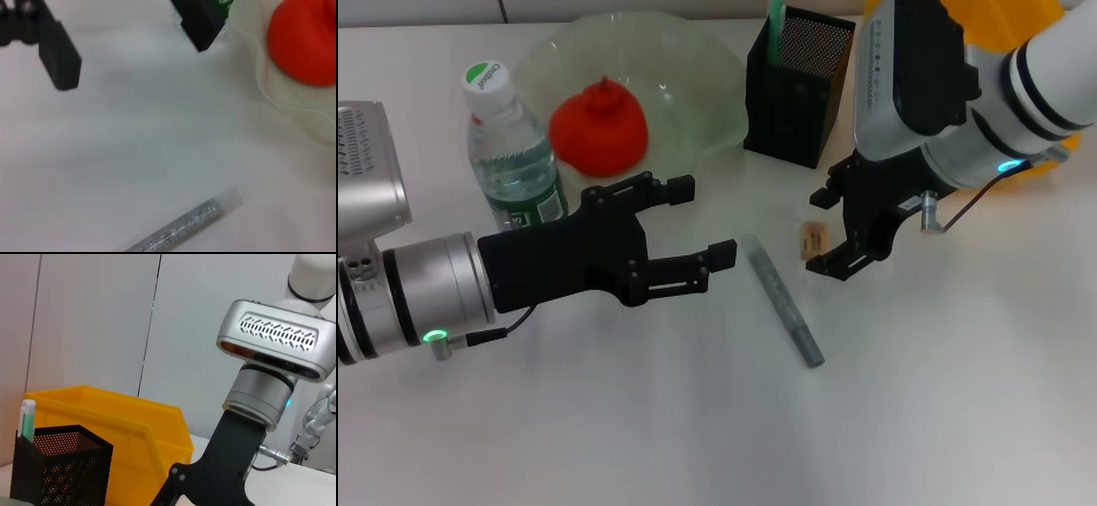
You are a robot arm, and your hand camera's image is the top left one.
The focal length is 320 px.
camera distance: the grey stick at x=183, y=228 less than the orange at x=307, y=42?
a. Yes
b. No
a
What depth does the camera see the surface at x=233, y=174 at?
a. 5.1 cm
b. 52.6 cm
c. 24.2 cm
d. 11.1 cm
c
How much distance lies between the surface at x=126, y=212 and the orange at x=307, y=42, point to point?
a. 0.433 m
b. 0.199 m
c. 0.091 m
b
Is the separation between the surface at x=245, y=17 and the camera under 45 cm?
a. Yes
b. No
a
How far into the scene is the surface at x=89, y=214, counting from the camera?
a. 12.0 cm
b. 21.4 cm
b
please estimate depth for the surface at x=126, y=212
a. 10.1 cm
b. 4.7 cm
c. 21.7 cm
c
